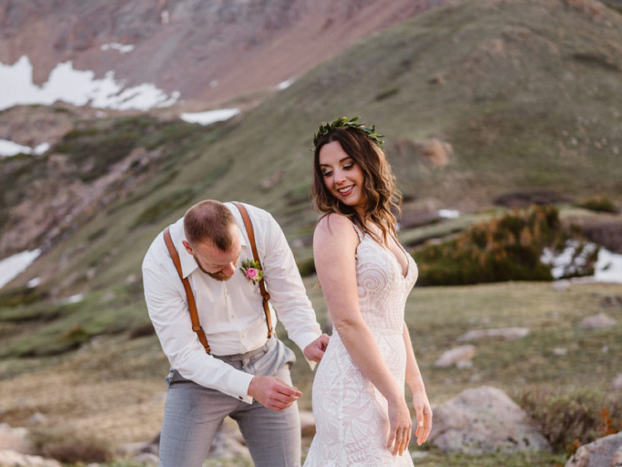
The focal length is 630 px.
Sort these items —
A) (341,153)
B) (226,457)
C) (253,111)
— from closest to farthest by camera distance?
(341,153), (226,457), (253,111)

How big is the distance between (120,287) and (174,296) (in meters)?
23.2

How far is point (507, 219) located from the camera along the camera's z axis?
17134 millimetres

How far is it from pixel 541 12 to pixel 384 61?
463 inches

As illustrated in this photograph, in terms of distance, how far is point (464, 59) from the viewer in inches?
1649

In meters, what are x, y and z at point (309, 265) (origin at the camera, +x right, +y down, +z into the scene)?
(-0.05, 0.93, 18.46)

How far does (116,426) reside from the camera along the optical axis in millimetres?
9638

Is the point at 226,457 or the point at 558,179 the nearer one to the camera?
the point at 226,457

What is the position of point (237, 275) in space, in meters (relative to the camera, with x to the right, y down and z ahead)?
(-0.41, 0.24, 3.49)

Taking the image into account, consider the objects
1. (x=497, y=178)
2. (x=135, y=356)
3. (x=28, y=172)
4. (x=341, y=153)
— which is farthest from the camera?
(x=28, y=172)

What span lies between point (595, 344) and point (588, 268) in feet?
21.4

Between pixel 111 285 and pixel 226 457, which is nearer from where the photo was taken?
pixel 226 457

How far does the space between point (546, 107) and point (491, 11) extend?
59.0 feet

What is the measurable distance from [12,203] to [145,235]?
38.2 metres

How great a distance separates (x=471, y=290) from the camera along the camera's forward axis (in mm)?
14321

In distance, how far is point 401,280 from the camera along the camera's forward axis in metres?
3.10

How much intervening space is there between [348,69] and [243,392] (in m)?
48.4

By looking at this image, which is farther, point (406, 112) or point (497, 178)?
point (406, 112)

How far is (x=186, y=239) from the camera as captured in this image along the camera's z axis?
10.8 ft

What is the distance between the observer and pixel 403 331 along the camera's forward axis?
3325 mm

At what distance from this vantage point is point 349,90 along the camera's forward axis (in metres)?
45.9

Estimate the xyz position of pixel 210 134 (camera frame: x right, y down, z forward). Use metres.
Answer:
(-10.29, -10.10, 63.95)

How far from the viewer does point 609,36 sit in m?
44.7
